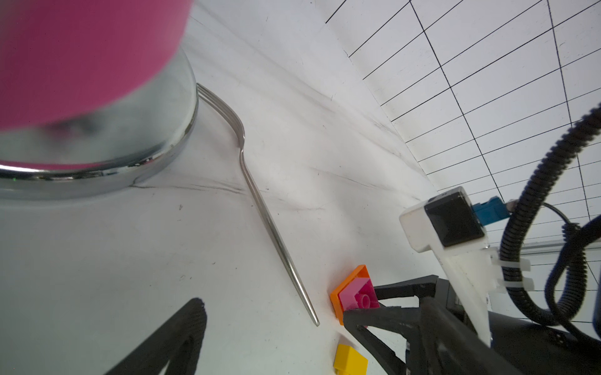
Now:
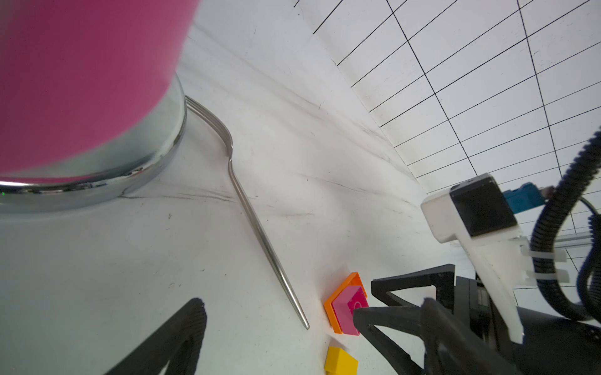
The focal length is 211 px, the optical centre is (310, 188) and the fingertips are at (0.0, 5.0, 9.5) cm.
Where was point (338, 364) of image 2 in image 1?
[348, 362]
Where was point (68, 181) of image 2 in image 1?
[79, 168]
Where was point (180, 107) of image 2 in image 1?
[192, 95]
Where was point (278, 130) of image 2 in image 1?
[289, 122]
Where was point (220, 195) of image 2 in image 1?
[231, 187]
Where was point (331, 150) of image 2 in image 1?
[342, 144]
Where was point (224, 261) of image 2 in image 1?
[234, 255]
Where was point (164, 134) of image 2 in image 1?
[176, 122]
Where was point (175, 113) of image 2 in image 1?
[186, 101]
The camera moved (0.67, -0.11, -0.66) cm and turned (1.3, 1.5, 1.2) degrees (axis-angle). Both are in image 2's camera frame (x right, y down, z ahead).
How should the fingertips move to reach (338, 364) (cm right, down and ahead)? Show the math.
In image 1: (348, 362)
Lens distortion: small
With the camera's turn undone = (348, 362) rotated by (-1.3, -1.5, -1.2) degrees = (347, 369)
Shift in x = 347 - 338 = 9 px, too small to triangulate
Depth by eye ≈ 19.8 cm
Right of the camera ≈ 2.5 cm
Down from the camera ≈ 15.5 cm
Offset = (right, down, depth) - fingertips = (2.5, 15.5, 19.8) - (0.0, 5.0, 9.5) = (2.5, 10.5, 10.3) cm
Between the fingers? no
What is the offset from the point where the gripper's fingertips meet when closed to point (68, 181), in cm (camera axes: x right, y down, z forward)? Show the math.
In image 1: (79, 168)
Lens distortion: small
With the camera's turn undone = (79, 168) rotated by (-1.3, -1.5, -1.2) degrees = (67, 177)
Shift in y = 177 - 181 = -4 px, too small to triangulate
Depth by eye ≈ 11.0 cm
Right of the camera = (x - centre x) × depth / focal length = (68 - 310) × 11.0 / 211 = -12.6 cm
Down from the camera = (y - centre y) × depth / focal length = (181 - 188) × 11.0 / 211 = -0.4 cm
Offset = (right, down, depth) - fingertips = (-12.6, -0.4, 11.0) - (0.0, 5.0, 9.5) = (-12.6, -5.4, 1.5) cm
Between the fingers? no
